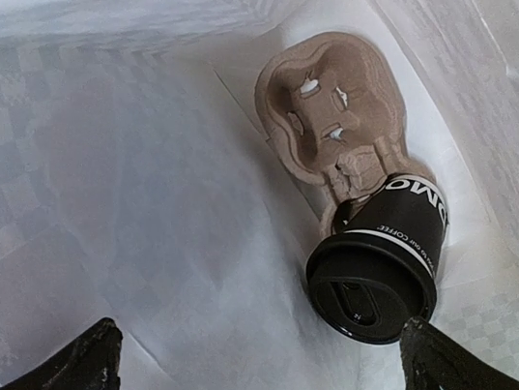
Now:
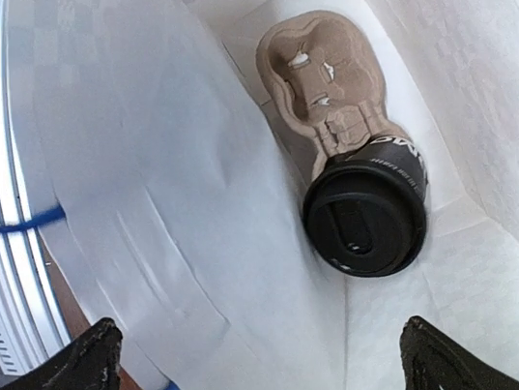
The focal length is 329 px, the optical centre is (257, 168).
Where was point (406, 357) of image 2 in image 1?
on the gripper
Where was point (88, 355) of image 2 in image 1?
on the gripper
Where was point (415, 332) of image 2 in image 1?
on the gripper
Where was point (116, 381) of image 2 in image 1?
on the gripper
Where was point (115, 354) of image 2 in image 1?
on the gripper
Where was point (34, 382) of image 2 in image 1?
on the gripper
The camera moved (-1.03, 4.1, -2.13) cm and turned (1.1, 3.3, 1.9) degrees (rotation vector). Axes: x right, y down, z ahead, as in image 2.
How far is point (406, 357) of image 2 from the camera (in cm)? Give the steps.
Match in image 1: it moves with the camera, so can't triangulate
Estimated depth ≈ 8.8 cm
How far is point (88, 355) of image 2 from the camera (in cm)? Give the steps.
Match in image 1: it moves with the camera, so can't triangulate
Estimated depth ≈ 7.1 cm
